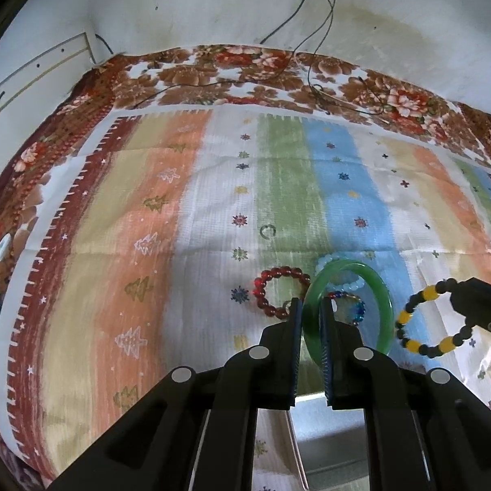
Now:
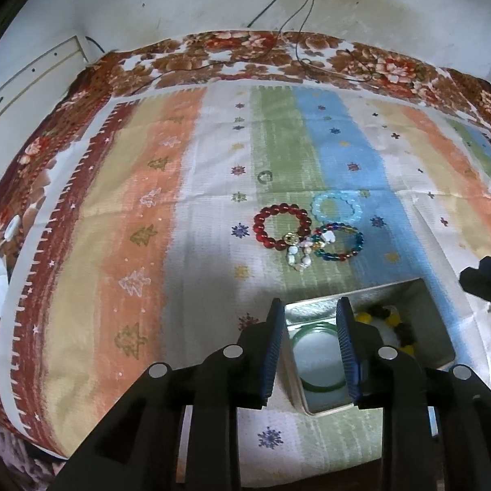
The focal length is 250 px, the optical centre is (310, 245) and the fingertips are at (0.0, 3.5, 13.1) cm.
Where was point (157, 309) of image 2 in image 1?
[155, 374]
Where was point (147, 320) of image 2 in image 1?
[146, 384]
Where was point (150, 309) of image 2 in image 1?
[148, 374]
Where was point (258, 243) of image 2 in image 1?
[259, 310]
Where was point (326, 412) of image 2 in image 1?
[321, 487]
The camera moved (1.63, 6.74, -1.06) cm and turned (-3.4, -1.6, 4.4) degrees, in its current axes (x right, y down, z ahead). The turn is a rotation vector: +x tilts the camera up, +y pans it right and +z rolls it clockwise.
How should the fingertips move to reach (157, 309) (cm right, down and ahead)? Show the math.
In image 1: (155, 374)
Lens distortion: too large to triangulate
Depth ≈ 22.3 cm
Right of the camera ≈ -16.2 cm
Down from the camera ≈ 6.8 cm
From the fingertips = (right, down, depth) − fingertips = (-16.2, 6.8, 22.3) − (0.0, 3.5, 13.1) = (-16.2, 3.3, 9.2) cm
Between the fingers? no
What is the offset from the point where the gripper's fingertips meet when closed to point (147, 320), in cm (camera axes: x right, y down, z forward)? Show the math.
In image 1: (146, 384)
Lens distortion: too large to triangulate
Depth ≈ 21.3 cm
Right of the camera ≈ -17.0 cm
Down from the camera ≈ 7.9 cm
From the fingertips = (right, down, depth) − fingertips = (-17.0, 7.9, 21.3) − (0.0, 3.5, 13.1) = (-17.0, 4.4, 8.2) cm
Between the fingers? no
